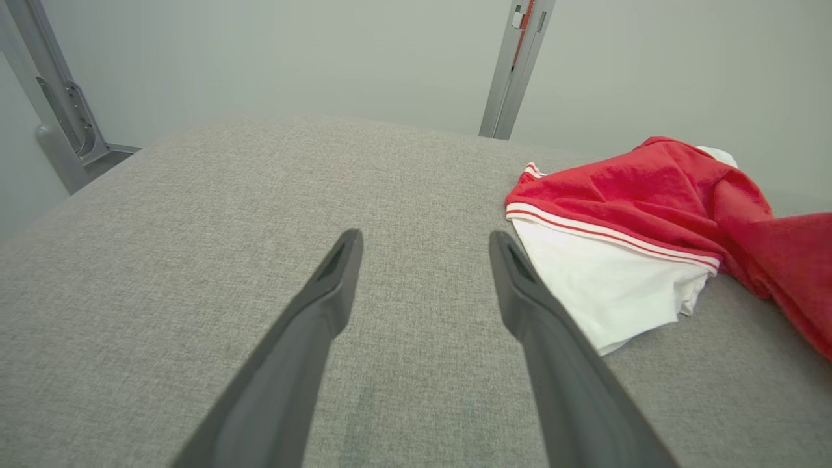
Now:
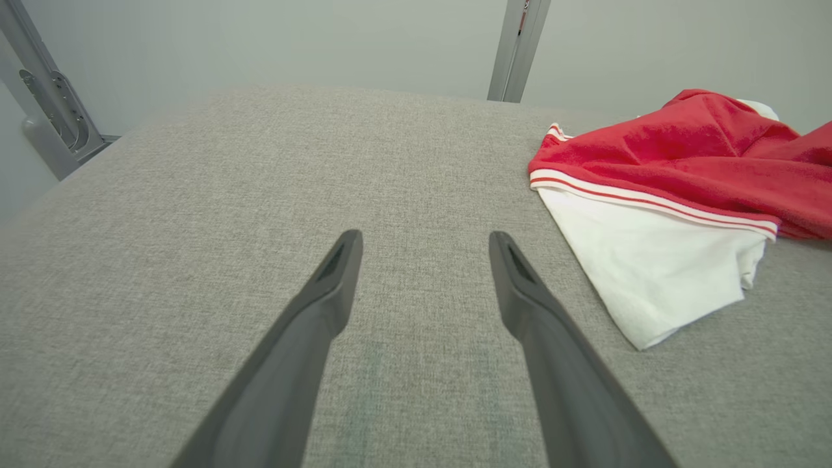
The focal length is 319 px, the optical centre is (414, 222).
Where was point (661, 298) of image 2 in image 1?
[606, 317]
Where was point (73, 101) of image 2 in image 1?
[83, 110]
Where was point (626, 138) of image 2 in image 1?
[593, 177]
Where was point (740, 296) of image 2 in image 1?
[674, 319]
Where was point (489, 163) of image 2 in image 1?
[471, 194]
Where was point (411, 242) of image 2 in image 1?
[398, 260]
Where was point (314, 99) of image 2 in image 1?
[319, 128]
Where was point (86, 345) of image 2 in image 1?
[111, 334]
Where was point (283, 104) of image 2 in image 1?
[291, 131]
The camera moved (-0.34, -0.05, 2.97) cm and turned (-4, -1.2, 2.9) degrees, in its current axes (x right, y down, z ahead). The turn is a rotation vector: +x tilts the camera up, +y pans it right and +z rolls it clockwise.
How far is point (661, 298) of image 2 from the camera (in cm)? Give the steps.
Match in image 1: (606, 317)
Lens distortion: small
Corrected for the turn = (606, 317) rotated by (4, 1.2, -2.9) degrees = (616, 284)
Disparity in x = 616 − 661 = -45 px
Pixels from centre = 616 − 414 = 202 px
Depth = (focal length × move right − pixels from centre × move ahead) / disparity = (319 × (-0.34) − 202 × 2.97) / (-45) = (-108.46 − 599.94) / (-45) = -708.4 / (-45) = 15.7 cm
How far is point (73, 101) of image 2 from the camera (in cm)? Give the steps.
Match in image 1: (83, 110)
Lens distortion: too large to triangulate
Depth ≈ 70.6 cm
